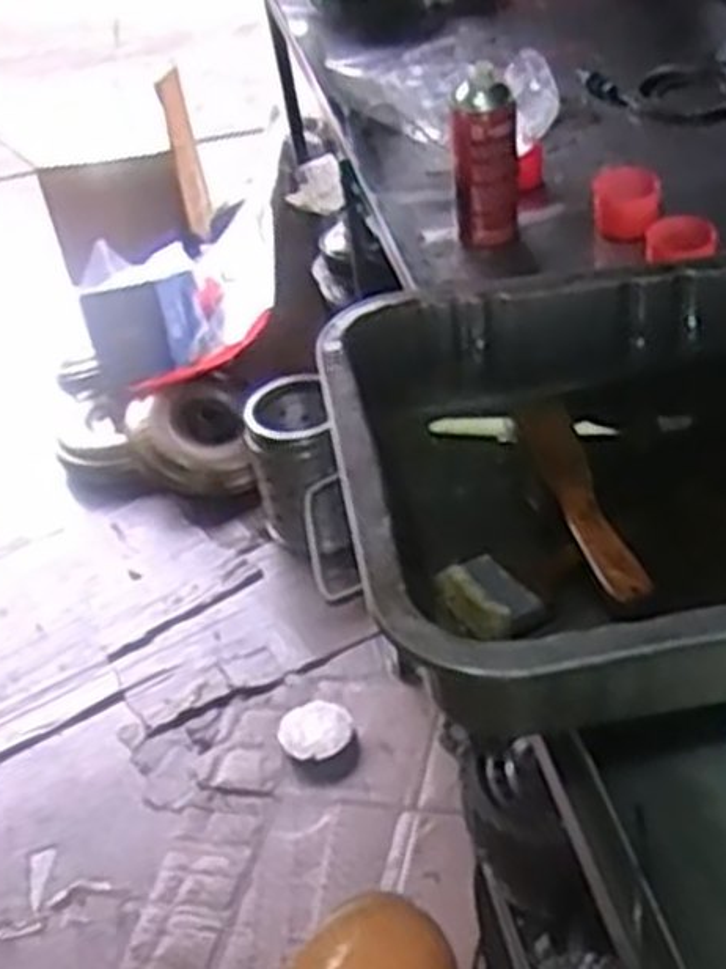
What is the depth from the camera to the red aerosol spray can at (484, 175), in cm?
125.3
